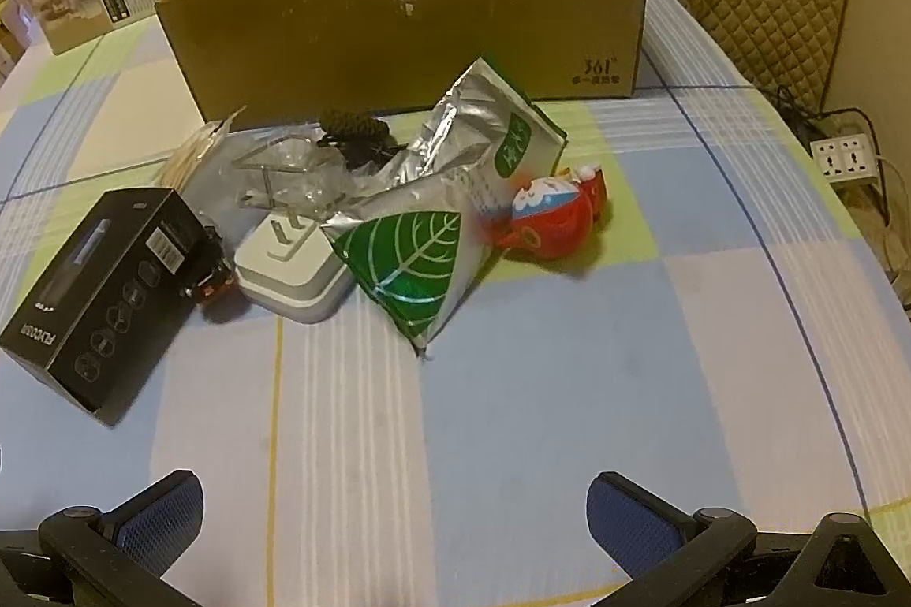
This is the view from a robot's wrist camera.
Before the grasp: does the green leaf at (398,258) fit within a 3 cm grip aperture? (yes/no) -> No.
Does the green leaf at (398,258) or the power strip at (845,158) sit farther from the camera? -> The power strip.
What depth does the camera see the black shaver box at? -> 28.9 cm.
